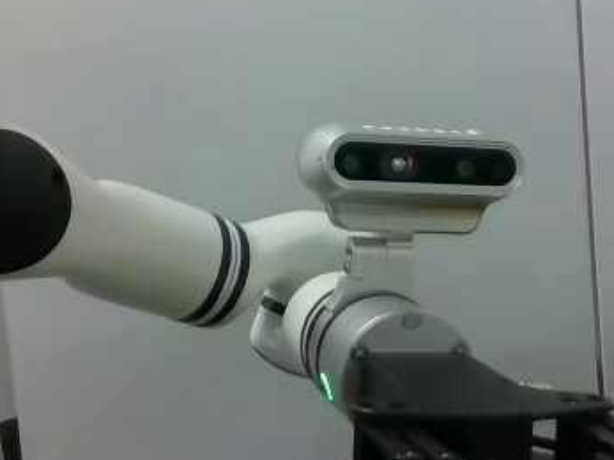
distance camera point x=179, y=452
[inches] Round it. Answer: 28 inches
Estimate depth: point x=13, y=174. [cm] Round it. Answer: 41 centimeters
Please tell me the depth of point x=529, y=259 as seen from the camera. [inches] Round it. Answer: 27 inches
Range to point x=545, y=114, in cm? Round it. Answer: 69 centimeters
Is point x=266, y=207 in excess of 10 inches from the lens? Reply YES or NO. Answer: YES
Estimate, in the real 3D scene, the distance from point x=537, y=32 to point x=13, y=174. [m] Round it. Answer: 0.39 meters
